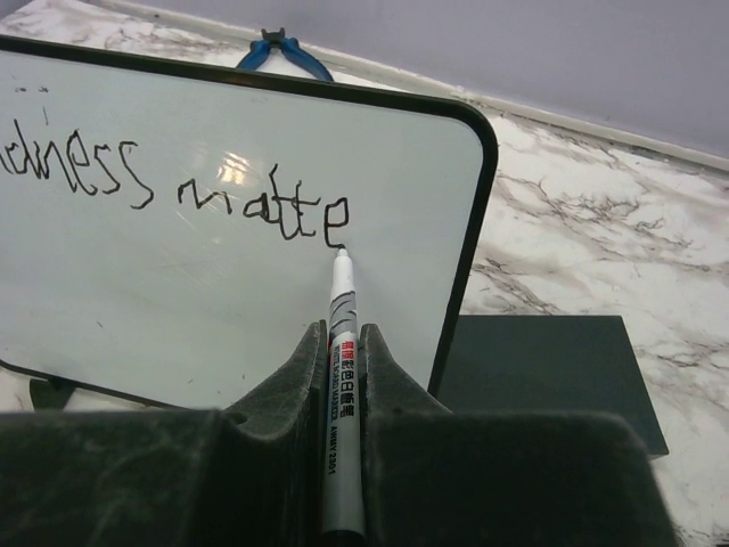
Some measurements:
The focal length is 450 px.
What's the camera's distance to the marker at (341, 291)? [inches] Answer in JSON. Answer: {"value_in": 6.5}
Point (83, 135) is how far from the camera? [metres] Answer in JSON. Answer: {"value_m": 0.196}
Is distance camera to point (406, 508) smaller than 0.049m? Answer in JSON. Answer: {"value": true}
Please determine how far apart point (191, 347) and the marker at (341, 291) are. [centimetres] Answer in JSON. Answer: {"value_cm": 12.9}
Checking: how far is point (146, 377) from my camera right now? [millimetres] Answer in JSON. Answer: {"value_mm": 274}
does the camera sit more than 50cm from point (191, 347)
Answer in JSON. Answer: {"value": false}
